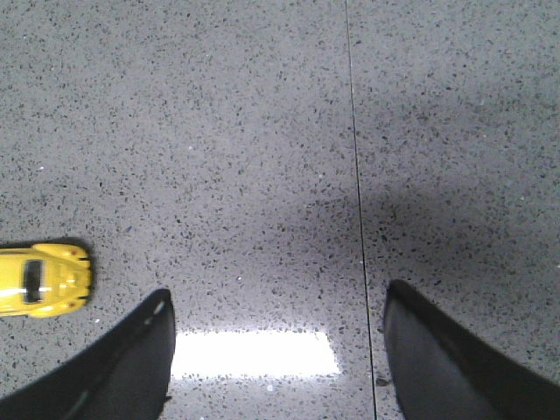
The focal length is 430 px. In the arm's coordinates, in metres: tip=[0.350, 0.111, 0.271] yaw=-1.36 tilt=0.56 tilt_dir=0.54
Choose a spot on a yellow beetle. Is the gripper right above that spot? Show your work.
Yellow beetle: at (45, 277)
Where the gripper would land: (337, 291)
Gap right in the image ~ -0.179 m
Gap up in the image ~ 0.014 m
Image right, in the arm's axes = (cos(yaw), sin(yaw)) = (cos(-1.36), sin(-1.36)) = (0.209, -0.978)
Image up, in the arm's axes = (-sin(yaw), cos(yaw)) = (0.978, 0.209)
Move = gap right * image right + gap up * image up = -0.179 * (0.209, -0.978) + 0.014 * (0.978, 0.209) = (-0.024, 0.178) m
Target = tip + move = (0.350, 0.111) + (-0.024, 0.178) = (0.326, 0.289) m
Length of the move = sqrt((-0.024)**2 + 0.178**2) = 0.180 m
Lined up (within 0.02 m)? 0.180 >= 0.02, so no
